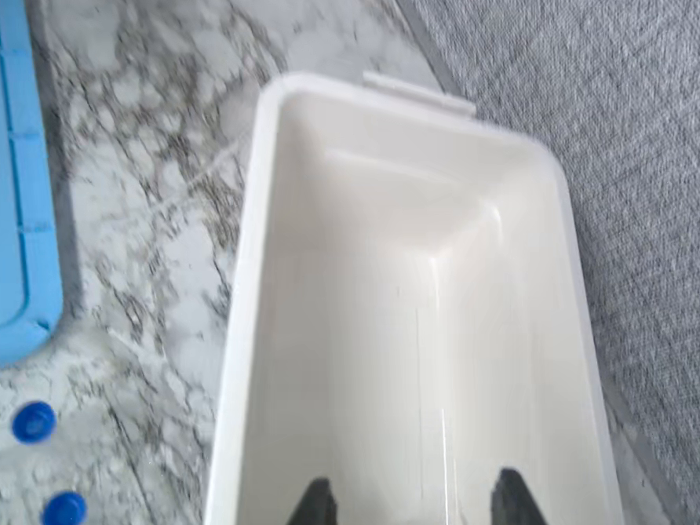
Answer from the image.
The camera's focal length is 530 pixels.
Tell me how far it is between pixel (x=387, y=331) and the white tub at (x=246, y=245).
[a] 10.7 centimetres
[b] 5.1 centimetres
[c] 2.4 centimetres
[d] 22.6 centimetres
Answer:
d
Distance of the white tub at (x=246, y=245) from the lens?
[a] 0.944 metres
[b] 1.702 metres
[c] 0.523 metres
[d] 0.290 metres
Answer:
d
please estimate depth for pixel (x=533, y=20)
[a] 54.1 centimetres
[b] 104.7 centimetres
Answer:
a
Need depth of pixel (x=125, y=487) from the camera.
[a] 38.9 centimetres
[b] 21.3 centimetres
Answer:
a
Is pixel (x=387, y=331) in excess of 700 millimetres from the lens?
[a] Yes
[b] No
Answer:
b
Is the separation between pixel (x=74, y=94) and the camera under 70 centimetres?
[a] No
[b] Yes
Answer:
b
